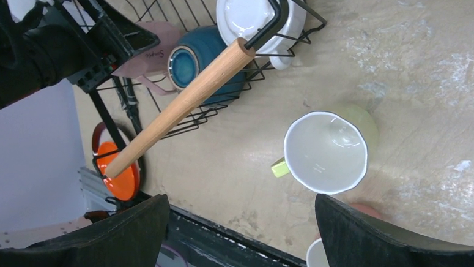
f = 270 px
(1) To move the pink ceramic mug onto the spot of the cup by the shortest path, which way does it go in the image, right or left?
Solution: right
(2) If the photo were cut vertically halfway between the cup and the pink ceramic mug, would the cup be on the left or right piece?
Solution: right
